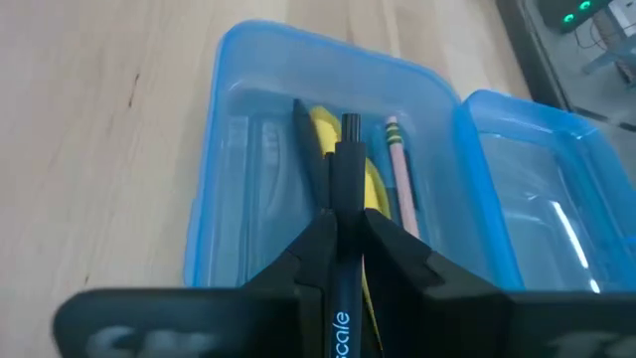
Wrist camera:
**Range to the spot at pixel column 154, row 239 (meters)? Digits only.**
0.138

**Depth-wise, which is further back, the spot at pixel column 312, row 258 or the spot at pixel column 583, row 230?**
spot at pixel column 583, row 230

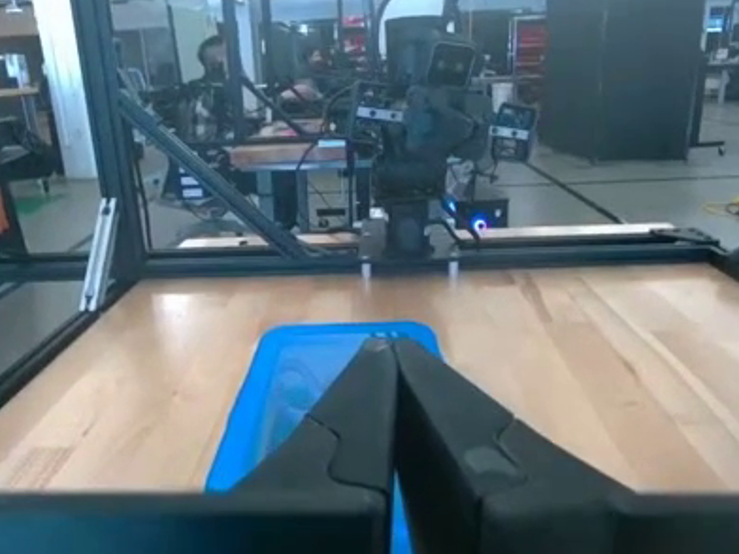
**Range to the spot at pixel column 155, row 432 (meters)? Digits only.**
0.452

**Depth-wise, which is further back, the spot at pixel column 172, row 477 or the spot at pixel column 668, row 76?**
spot at pixel column 668, row 76

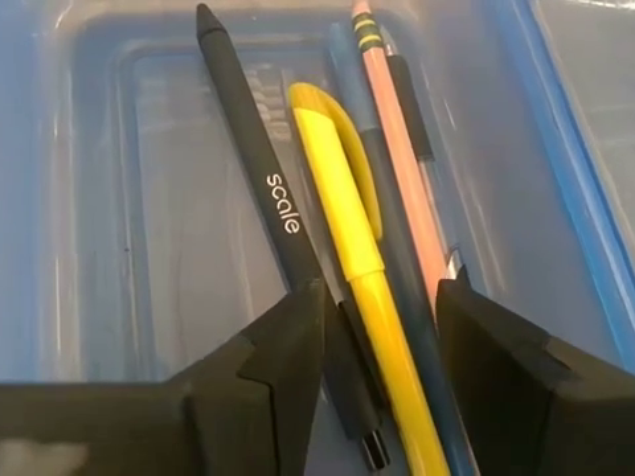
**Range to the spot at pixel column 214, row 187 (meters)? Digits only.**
0.133

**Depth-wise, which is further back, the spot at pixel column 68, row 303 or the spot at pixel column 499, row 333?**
spot at pixel column 68, row 303

